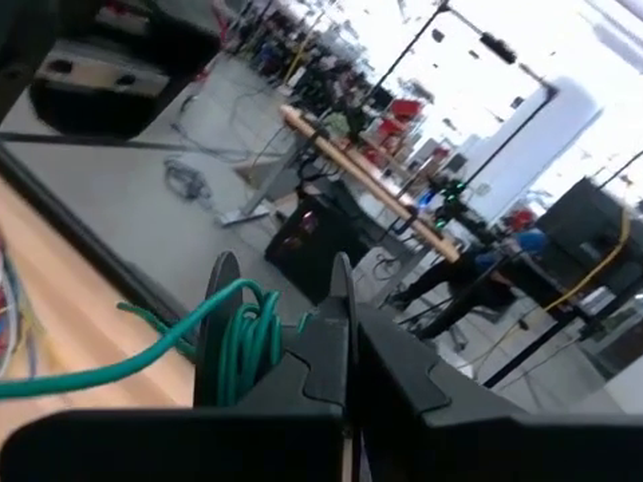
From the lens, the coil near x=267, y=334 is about 0.11 metres away.
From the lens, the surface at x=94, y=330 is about 0.38 metres away.
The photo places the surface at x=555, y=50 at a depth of 3.97 metres.
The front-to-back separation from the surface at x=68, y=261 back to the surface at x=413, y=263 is 2.15 metres.
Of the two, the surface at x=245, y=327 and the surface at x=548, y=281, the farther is the surface at x=548, y=281.
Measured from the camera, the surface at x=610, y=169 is 3.96 metres away.
